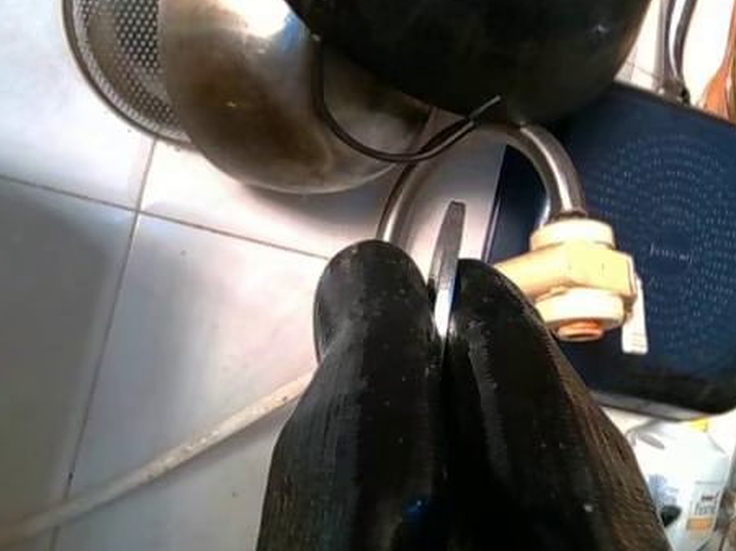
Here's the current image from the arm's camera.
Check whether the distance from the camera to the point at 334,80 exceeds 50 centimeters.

No.

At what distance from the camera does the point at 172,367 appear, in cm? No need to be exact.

44

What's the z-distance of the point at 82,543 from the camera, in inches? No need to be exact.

17

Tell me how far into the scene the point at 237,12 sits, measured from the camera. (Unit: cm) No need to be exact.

31

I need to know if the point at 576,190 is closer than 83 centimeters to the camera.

Yes.

